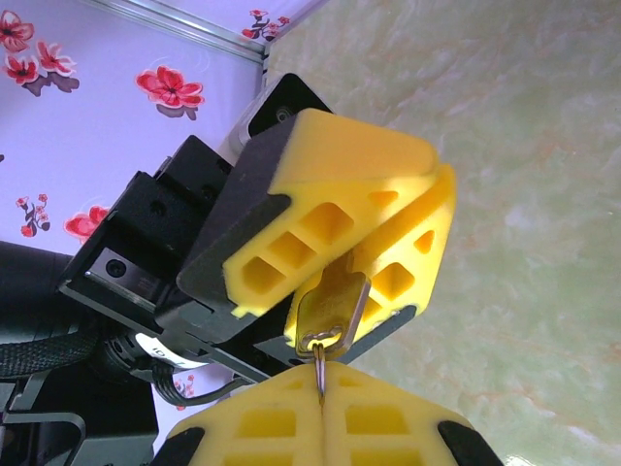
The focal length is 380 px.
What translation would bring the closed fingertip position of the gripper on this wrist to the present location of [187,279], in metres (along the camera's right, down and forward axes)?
(-0.034, -0.025, 0.003)

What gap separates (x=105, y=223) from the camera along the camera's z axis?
11.8 centimetres

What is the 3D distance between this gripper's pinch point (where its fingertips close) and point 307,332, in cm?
1.5

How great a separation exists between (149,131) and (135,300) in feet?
2.09

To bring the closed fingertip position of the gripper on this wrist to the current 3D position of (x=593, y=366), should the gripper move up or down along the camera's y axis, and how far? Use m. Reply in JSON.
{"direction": "down", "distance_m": 0.048}

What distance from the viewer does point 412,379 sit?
35.5cm

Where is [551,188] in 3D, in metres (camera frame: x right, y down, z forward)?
(0.172, -0.032, 0.269)

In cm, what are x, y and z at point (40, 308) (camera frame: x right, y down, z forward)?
(-10.9, 3.0, 15.0)

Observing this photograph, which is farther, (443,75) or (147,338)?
(443,75)

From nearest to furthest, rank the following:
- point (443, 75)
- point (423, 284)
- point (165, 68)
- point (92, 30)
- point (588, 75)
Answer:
point (423, 284) < point (588, 75) < point (443, 75) < point (92, 30) < point (165, 68)

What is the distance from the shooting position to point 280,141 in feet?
0.32

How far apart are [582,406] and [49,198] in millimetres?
714

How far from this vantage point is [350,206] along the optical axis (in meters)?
0.09

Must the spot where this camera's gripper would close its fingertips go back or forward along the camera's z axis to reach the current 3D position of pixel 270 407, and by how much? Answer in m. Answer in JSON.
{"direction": "back", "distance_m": 0.022}

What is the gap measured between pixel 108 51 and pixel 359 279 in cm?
71.2

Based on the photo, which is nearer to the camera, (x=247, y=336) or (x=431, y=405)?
(x=431, y=405)

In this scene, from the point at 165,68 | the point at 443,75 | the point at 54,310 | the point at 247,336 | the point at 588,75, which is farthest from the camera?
the point at 165,68

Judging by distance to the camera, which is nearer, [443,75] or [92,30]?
[443,75]

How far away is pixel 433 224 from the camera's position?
91 mm

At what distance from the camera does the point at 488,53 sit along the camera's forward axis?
320 millimetres

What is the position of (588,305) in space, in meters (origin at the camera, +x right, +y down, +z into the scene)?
(0.180, 0.047, 0.244)

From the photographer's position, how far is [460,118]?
0.34 meters

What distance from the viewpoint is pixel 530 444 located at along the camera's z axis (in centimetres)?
26.5

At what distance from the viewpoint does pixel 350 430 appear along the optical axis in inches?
2.52

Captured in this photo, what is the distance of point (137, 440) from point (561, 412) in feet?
0.86

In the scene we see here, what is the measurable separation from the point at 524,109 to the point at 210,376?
27.84 inches

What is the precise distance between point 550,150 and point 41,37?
710mm
